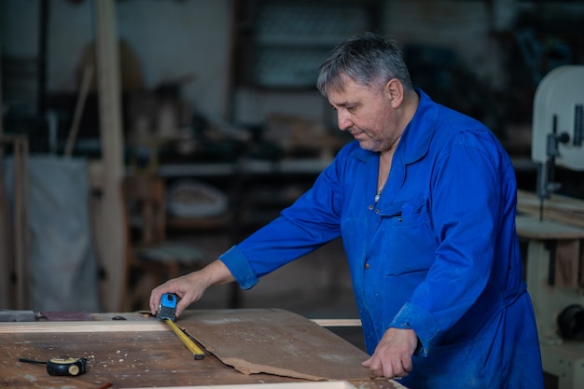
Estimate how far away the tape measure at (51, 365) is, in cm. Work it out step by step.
Opposite edges: (19, 360), (87, 360)
Actual size ≈ 16.2 cm
Apparent size = 87 - 19 = 68 px
Focal length ≈ 890 px
Depth = focal length · actual size / apparent size = 890 · 16.2 / 68 = 212.0 cm
